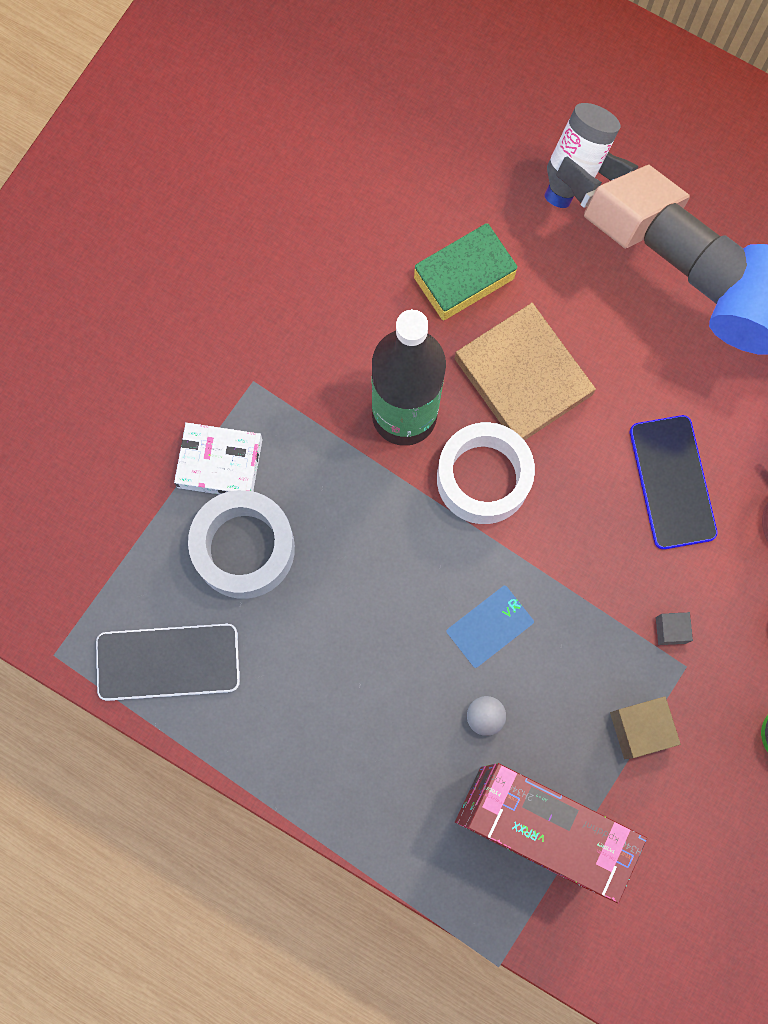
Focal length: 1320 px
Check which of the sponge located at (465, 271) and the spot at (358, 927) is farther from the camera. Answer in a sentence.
The spot at (358, 927) is farther.
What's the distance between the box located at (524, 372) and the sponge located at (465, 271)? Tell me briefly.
Close to 14 cm.
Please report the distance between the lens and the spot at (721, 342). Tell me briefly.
Roughly 156 cm.
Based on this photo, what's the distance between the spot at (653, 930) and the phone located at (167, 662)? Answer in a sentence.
My estimate is 60 cm.
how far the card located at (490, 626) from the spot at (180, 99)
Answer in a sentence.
My estimate is 74 cm.
